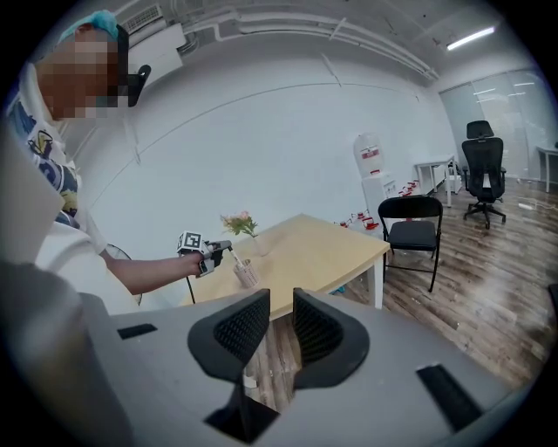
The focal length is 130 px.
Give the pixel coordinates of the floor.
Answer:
[471,289]

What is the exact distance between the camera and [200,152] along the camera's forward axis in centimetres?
107.7

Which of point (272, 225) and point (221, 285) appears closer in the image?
point (221, 285)

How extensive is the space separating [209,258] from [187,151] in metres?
1.240

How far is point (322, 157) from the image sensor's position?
1290mm

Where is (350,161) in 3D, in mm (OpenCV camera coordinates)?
(828, -740, 1351)

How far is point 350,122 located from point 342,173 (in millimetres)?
695

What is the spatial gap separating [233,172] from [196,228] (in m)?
0.663

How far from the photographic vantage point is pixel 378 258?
435 millimetres

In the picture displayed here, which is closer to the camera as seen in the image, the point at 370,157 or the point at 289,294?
the point at 289,294

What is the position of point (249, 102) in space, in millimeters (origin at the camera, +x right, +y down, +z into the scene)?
(-317, -1260, 1059)

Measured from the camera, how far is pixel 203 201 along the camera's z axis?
1.163 metres

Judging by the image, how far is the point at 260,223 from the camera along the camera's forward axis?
1298 mm

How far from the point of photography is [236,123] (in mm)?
1085

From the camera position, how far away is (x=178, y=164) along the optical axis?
3.452 feet

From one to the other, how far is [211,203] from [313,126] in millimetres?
1342

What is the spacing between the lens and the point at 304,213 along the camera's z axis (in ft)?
4.475

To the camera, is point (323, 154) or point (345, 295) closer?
point (345, 295)
